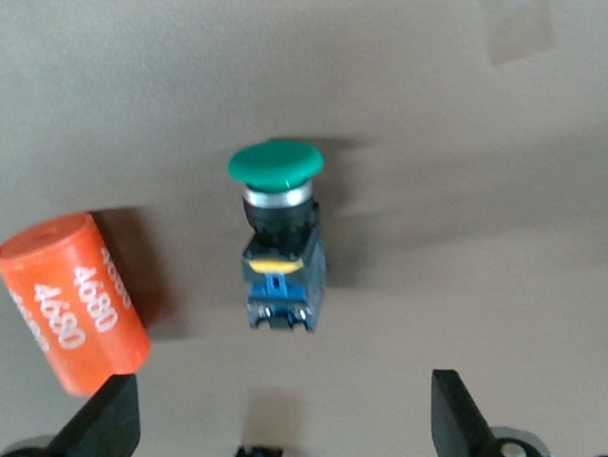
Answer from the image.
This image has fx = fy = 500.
Input: Suppose someone at the camera is told the green button seen at (273, 166) is leftward of the orange cylinder seen at (55, 267). Were they told the truth?
1: yes
2: no
Output: 2
Input: Suppose something hits the green button seen at (273, 166) on the side opposite the orange cylinder seen at (55, 267). Does the green button seen at (273, 166) move right or left in the image?
1: right
2: left
Output: 2
Input: With a gradient filter shading the lower part of the frame, which of the orange cylinder seen at (55, 267) or the green button seen at (273, 166) receives heavier shading?
1: the green button
2: the orange cylinder
Output: 2
Input: If a waterline drawn on the image rose steadily from its bottom edge, which of the green button seen at (273, 166) or the orange cylinder seen at (55, 267) would it reach last?
1: the green button
2: the orange cylinder
Output: 1
